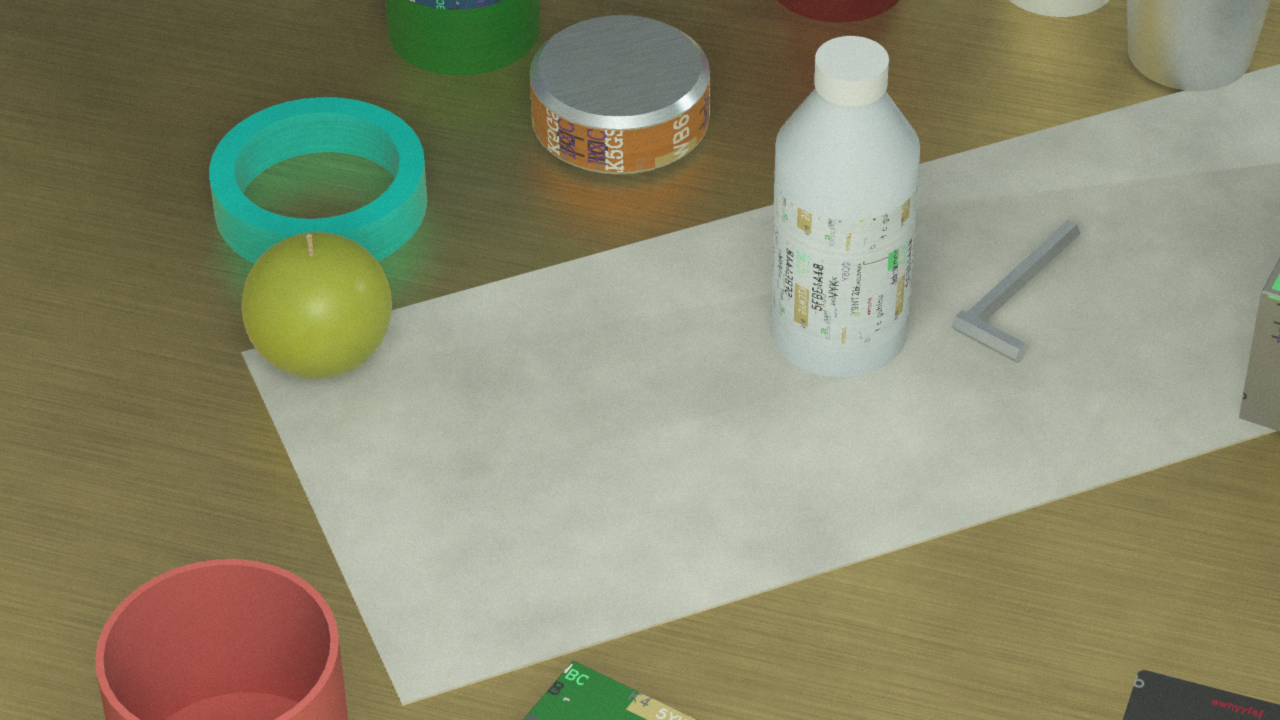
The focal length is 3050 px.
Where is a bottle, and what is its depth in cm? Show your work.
Pixel: (844, 217)
Opposite edges: (774, 203), (915, 209)
Size in pixels = sqrt((915 - 774)^2 + (209 - 203)^2) = 141 px
True size ≈ 5.9 cm
Distance = focal length * true size / size in pixels = 3050 * 5.9 / 141 = 127.6 cm
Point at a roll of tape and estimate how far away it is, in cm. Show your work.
Pixel: (316, 135)
Opposite edges: (210, 181), (425, 177)
Size in pixels = sqrt((425 - 210)^2 + (181 - 177)^2) = 215 px
True size ≈ 9.8 cm
Distance = focal length * true size / size in pixels = 3050 * 9.8 / 215 = 139.0 cm
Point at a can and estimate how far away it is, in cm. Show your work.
Pixel: (620, 94)
Opposite edges: (531, 95), (709, 95)
Size in pixels = 709 - 531 = 178 px
True size ≈ 8.3 cm
Distance = focal length * true size / size in pixels = 3050 * 8.3 / 178 = 142.2 cm
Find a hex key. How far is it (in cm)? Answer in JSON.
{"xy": [1006, 290], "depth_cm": 135.9}
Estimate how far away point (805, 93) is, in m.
1.476
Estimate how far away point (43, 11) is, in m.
1.529
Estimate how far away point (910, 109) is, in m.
1.467
